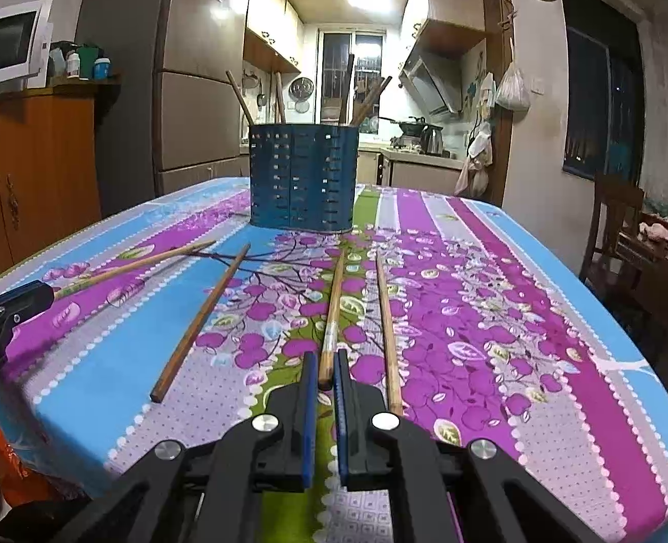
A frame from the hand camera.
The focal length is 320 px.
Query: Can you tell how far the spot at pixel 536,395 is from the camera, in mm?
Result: 159 mm
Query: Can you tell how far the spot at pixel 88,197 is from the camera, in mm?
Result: 816 mm
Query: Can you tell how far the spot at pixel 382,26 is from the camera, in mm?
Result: 2823 mm
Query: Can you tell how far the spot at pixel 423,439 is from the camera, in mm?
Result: 61 mm
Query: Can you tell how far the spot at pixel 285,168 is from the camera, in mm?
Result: 385 mm
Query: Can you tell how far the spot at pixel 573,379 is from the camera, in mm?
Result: 167 mm
